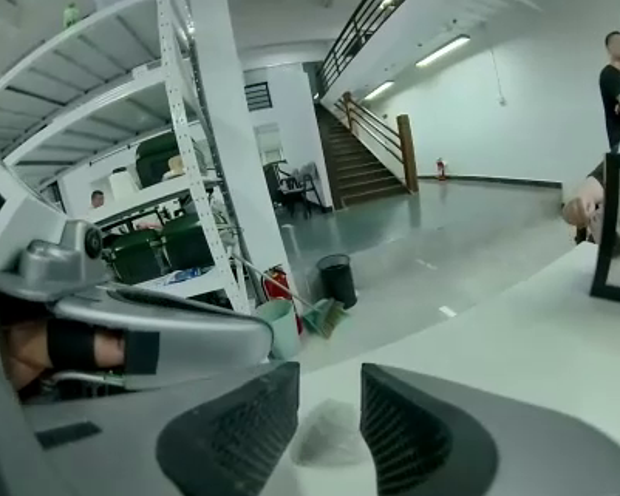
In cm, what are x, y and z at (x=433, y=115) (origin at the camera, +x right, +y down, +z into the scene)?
(240.0, -266.5, 389.1)

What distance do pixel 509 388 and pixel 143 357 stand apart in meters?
0.229

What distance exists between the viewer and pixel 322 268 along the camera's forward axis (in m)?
1.558

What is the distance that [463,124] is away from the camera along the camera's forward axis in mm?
3340

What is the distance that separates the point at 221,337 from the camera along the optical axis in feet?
0.354

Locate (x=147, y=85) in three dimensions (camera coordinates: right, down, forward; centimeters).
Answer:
(-61.6, -60.1, 68.5)

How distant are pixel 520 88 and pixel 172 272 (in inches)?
171.28

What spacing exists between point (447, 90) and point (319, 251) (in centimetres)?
400.3

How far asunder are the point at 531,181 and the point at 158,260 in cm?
433.3

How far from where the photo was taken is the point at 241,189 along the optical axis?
4.179 ft

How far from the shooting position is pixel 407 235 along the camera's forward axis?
72.78 inches

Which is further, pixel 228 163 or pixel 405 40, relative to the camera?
pixel 405 40

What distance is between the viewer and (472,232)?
1886 mm

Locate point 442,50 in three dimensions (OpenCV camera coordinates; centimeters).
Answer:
(193.1, -302.3, 256.8)

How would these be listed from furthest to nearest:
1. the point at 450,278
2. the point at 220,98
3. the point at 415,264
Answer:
the point at 415,264, the point at 450,278, the point at 220,98

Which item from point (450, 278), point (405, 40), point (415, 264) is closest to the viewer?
point (450, 278)

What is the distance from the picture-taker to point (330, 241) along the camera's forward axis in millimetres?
2155

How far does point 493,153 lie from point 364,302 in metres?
3.489

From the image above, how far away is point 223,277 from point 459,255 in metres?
1.920

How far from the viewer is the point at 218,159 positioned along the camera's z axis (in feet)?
4.045

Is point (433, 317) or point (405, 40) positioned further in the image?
point (405, 40)

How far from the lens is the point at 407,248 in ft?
5.895
